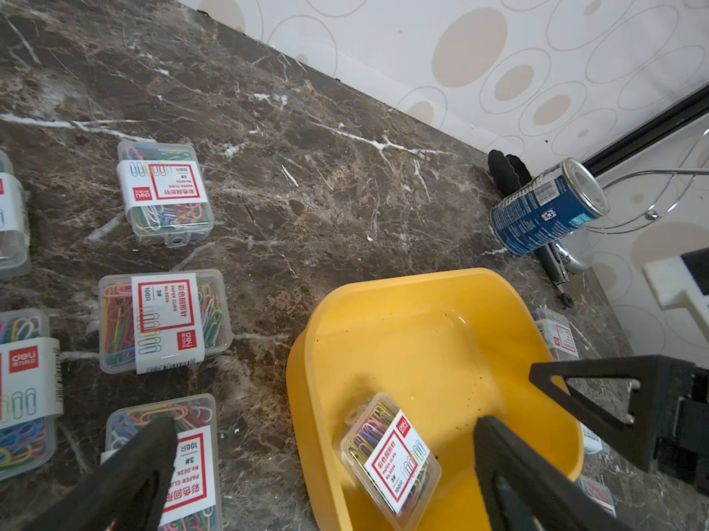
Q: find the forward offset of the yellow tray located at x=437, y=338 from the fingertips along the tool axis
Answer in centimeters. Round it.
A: Approx. 17 centimetres
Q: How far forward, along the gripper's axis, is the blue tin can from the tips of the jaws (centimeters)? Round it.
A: Approx. 31 centimetres
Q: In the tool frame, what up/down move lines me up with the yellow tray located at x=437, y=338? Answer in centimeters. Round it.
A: Down: 11 centimetres
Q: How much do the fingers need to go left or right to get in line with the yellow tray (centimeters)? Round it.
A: Right: 12 centimetres
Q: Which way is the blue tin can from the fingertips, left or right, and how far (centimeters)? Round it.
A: Right: 31 centimetres
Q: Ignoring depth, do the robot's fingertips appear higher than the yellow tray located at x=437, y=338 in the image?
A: No
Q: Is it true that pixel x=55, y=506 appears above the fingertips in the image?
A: No
